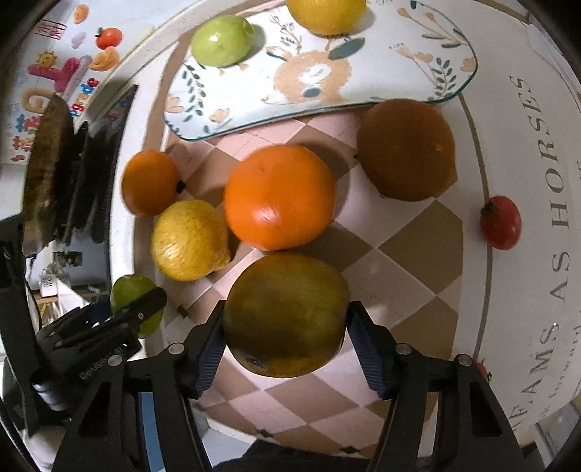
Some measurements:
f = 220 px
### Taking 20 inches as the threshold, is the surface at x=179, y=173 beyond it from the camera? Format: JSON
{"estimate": false}

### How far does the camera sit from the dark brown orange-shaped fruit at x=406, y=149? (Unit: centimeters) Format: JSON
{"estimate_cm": 8.0}

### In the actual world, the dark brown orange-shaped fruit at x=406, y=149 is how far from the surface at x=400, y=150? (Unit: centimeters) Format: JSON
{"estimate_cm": 0.3}

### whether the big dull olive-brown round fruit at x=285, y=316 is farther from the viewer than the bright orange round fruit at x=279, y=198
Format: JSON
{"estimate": false}

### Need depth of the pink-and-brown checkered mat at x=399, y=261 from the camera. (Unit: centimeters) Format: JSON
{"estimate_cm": 12.5}

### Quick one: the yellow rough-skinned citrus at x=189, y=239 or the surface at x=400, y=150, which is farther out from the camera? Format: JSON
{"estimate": "yellow rough-skinned citrus at x=189, y=239"}

